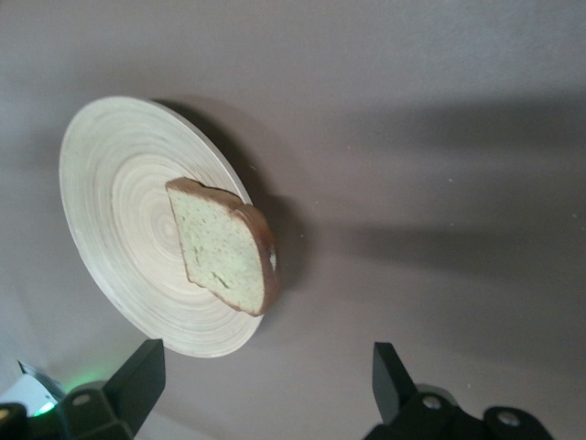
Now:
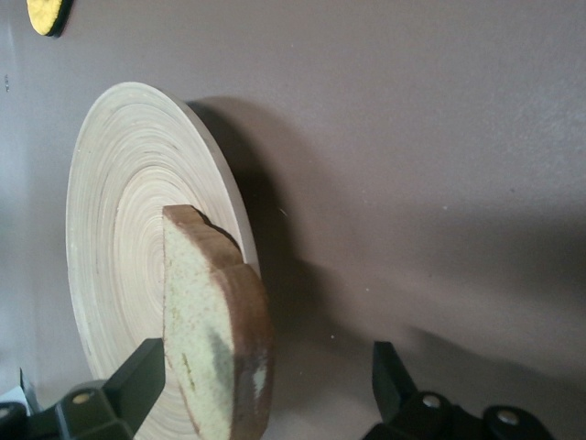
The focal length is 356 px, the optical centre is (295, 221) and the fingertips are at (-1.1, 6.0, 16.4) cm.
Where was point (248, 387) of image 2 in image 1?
[269, 265]
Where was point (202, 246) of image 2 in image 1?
[217, 199]
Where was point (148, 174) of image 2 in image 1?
[138, 161]
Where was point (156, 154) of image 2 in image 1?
[143, 145]
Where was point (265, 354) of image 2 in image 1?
[272, 247]
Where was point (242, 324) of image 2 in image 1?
[258, 234]
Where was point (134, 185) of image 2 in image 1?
[124, 171]
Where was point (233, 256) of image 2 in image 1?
[237, 201]
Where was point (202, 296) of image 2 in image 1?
[225, 229]
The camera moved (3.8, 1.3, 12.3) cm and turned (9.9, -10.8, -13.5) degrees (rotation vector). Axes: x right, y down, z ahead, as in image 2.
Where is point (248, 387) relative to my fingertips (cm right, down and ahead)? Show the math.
Match in image 1: (269, 265)
Lens distortion: small
With the camera's turn undone = (269, 265) rotated by (-9.9, 10.8, 13.5) degrees = (319, 330)
Disparity in x = 319 − 248 = 71 px
Pixels from centre = 319 − 295 = 24 px
Depth = (focal length × move right − pixels from centre × move ahead) ÷ disparity = (356 × 3.8 − 24 × 12.3) ÷ 71 = (1352.8 − 295.2) ÷ 71 = 1057.6 ÷ 71 = 14.9 cm
Right of the camera = (x − centre x) × depth ÷ focal length = (248 − 295) × 14.9 ÷ 356 = -2.0 cm
Down from the camera = (y − centre y) × depth ÷ focal length = (387 − 221) × 14.9 ÷ 356 = 6.9 cm
Offset = (right, down, depth) − fingertips = (-2.0, 6.9, 14.9) − (-1.1, 6.0, 16.4) = (-0.9, 0.9, -1.5) cm
Between the fingers? yes
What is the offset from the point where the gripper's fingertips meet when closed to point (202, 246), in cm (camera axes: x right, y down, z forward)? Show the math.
Match in image 1: (217, 199)
Lens distortion: small
With the camera's turn undone = (217, 199) rotated by (-9.9, 10.8, 13.5) degrees = (285, 251)
Disparity in x = 285 − 202 = 83 px
Pixels from centre = 285 − 295 = -10 px
Depth = (focal length × move right − pixels from centre × move ahead) ÷ disparity = (356 × 3.8 − (-10) × 12.3) ÷ 83 = (1352.8 − (-123)) ÷ 83 = 1475.8 ÷ 83 = 17.8 cm
Right of the camera = (x − centre x) × depth ÷ focal length = (202 − 295) × 17.8 ÷ 356 = -4.7 cm
Down from the camera = (y − centre y) × depth ÷ focal length = (246 − 221) × 17.8 ÷ 356 = 1.2 cm
Offset = (right, down, depth) − fingertips = (-4.7, 1.2, 17.8) − (-1.1, 6.0, 16.4) = (-3.6, -4.8, 1.4) cm
Between the fingers? no
